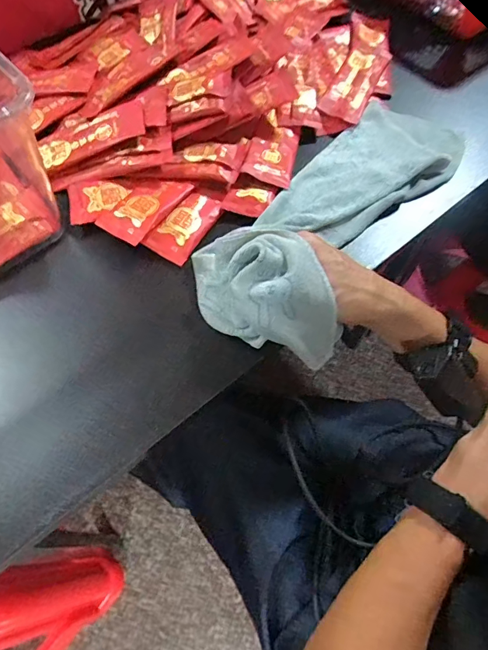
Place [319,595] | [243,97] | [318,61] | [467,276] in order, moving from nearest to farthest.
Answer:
1. [319,595]
2. [243,97]
3. [318,61]
4. [467,276]

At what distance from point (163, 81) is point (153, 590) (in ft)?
3.04

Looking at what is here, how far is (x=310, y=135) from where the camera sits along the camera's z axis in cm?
46.6

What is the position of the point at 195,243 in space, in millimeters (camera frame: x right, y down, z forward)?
(-44, -74, 396)

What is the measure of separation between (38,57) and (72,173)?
20.6 centimetres

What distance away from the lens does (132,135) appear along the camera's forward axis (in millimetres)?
411

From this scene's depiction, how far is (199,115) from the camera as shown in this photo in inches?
16.27

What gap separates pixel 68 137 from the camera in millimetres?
425

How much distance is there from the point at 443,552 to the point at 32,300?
0.37 metres

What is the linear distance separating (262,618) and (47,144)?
19.33 inches

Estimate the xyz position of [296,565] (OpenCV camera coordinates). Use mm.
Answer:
(48, 220, 397)

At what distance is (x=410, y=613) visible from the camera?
276 millimetres

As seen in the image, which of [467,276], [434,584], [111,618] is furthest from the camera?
[467,276]

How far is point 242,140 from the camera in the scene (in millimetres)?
442

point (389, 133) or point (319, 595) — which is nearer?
point (319, 595)

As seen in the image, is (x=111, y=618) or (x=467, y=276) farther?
(x=467, y=276)

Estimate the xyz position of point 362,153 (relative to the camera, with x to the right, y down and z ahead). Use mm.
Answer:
(123, -178, 452)

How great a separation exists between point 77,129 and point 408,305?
13.98 inches

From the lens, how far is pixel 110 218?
394 mm

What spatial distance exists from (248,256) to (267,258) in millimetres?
14

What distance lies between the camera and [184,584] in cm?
90.3

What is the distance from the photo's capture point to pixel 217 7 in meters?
0.52

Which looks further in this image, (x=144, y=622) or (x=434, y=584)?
(x=144, y=622)
